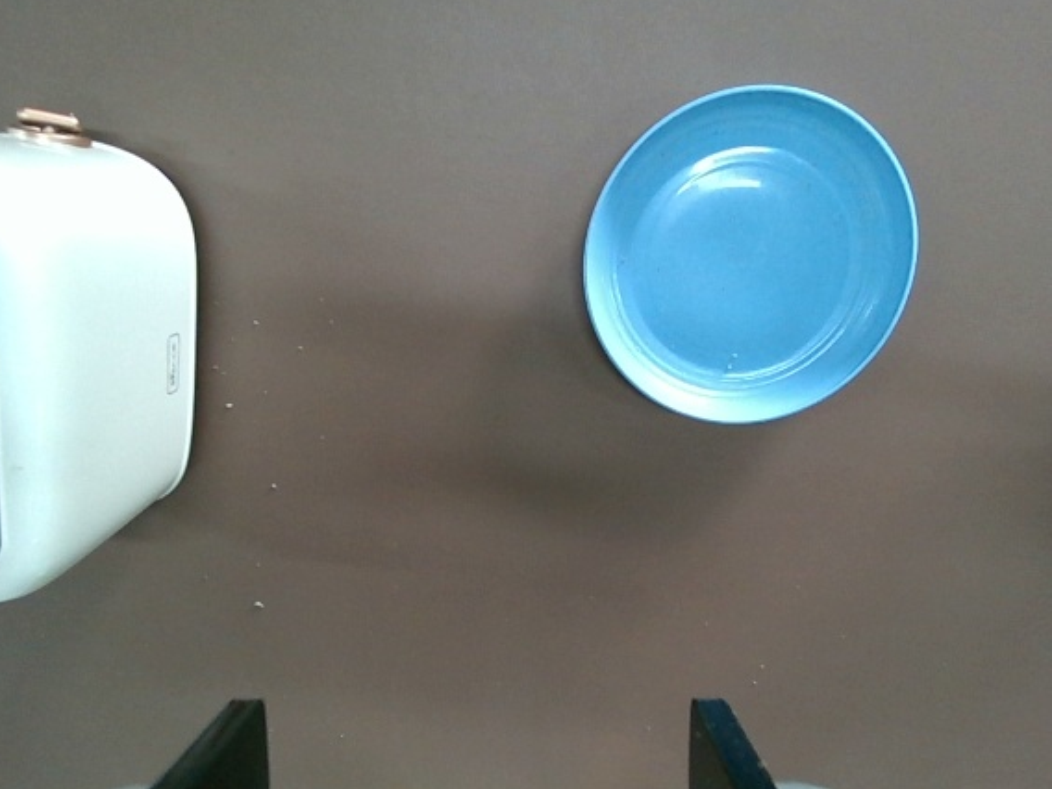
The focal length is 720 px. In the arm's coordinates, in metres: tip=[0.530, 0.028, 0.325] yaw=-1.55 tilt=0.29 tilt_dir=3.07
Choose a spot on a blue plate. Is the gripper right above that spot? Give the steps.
Blue plate: at (752, 239)
Going straight down, the gripper lands at: (523, 350)
Offset right in the image ≈ 0.143 m
Offset up in the image ≈ 0.068 m
Image right, in the arm's axes = (cos(yaw), sin(yaw)) = (cos(-1.55), sin(-1.55)) = (0.021, -1.000)
Image up, in the arm's axes = (-sin(yaw), cos(yaw)) = (1.000, 0.021)
Move = offset right · image right + offset up · image up = 0.143 · (0.021, -1.000) + 0.068 · (1.000, 0.021) = (0.071, -0.142) m
New position = tip + move = (0.530, 0.028) + (0.071, -0.142) = (0.601, -0.114) m
Length of the move = √(0.071² + (-0.142)²) = 0.159 m
Lined up (within 0.02 m)? 0.159 ≥ 0.02, so no
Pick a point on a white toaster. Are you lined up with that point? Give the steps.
White toaster: at (62, 241)
Going straight down, the gripper lands at: (523, 350)
Offset right in the image ≈ -0.203 m
Offset up in the image ≈ 0.088 m
Image right, in the arm's axes = (cos(yaw), sin(yaw)) = (cos(-1.55), sin(-1.55)) = (0.021, -1.000)
Image up, in the arm's axes = (-sin(yaw), cos(yaw)) = (1.000, 0.021)
Move = offset right · image right + offset up · image up = -0.203 · (0.021, -1.000) + 0.088 · (1.000, 0.021) = (0.084, 0.205) m
New position = tip + move = (0.530, 0.028) + (0.084, 0.205) = (0.614, 0.233) m
Length of the move = √(0.084² + 0.205²) = 0.222 m
Lined up (within 0.02 m)? 0.222 ≥ 0.02, so no
